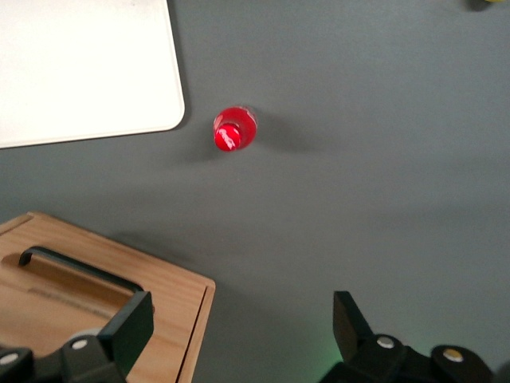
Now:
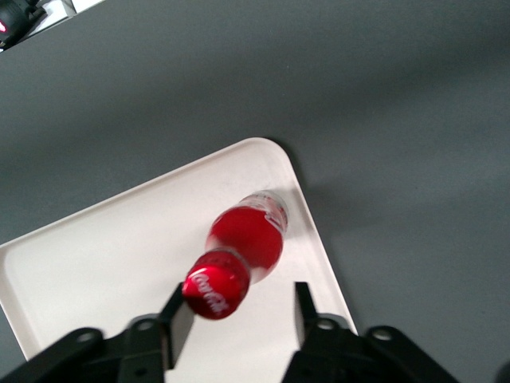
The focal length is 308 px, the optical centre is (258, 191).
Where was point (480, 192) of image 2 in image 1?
[281, 18]
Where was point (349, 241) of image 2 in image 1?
[191, 30]
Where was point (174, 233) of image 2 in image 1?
out of view
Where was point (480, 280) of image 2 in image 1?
[268, 81]
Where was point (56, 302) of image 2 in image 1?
out of view
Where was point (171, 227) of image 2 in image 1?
out of view
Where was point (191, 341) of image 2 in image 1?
[63, 79]
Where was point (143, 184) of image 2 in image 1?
out of view
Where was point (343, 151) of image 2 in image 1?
out of view
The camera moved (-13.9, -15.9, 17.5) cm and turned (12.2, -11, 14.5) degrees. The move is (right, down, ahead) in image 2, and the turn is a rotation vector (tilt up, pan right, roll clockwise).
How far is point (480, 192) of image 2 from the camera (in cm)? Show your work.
Match in image 1: (281, 18)
Lens distortion: small
Corrected for the turn = (281, 18) rotated by (-12.2, 11, -14.5) degrees = (303, 86)
Shift in x = 303 − 480 = -177 px
Pixels from centre = 303 − 258 = 45 px
Depth = (focal length × move right − pixels from centre × move ahead) ÷ shift = (308 × (-13.9) − 45 × 17.5) ÷ (-177) = (-4281.2 − 787.5) ÷ (-177) = -5068.7 ÷ (-177) = 28.6 cm
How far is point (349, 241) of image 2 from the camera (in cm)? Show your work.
Match in image 1: (191, 30)
Lens distortion: small
Corrected for the turn = (191, 30) rotated by (-12.2, 11, -14.5) degrees = (227, 121)
Shift in x = 227 − 349 = -122 px
Pixels from centre = 227 − 258 = -31 px
Depth = (focal length × move right − pixels from centre × move ahead) ÷ shift = (308 × (-13.9) − (-31) × 17.5) ÷ (-122) = (-4281.2 − (-542.5)) ÷ (-122) = -3738.7 ÷ (-122) = 30.6 cm
